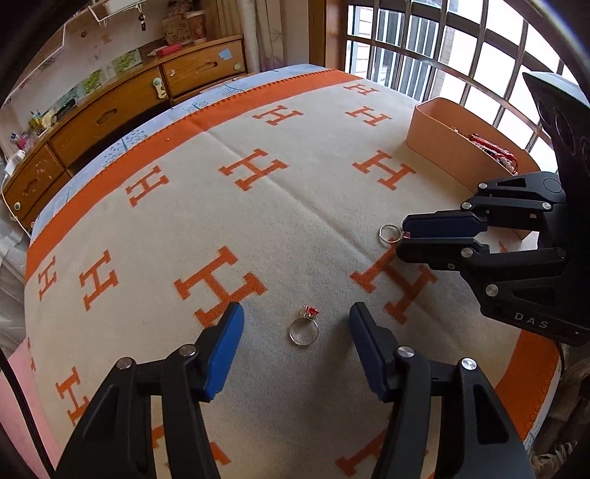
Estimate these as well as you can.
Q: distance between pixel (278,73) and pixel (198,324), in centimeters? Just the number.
46.1
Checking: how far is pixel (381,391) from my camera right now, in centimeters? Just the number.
6.1
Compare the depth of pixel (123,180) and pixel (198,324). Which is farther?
pixel (123,180)
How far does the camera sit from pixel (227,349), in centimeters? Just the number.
8.8
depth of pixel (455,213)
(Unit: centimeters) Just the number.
11.6
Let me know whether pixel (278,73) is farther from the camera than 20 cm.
Yes.
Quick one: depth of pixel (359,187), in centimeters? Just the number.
17.4
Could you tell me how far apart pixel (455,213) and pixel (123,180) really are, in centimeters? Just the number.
31.8
